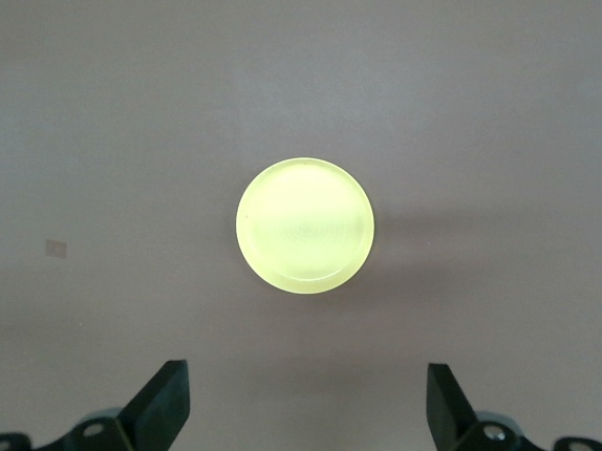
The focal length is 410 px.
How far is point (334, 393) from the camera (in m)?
0.60
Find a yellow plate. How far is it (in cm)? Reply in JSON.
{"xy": [304, 222], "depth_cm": 55.8}
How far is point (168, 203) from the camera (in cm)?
56.2
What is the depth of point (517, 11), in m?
0.51
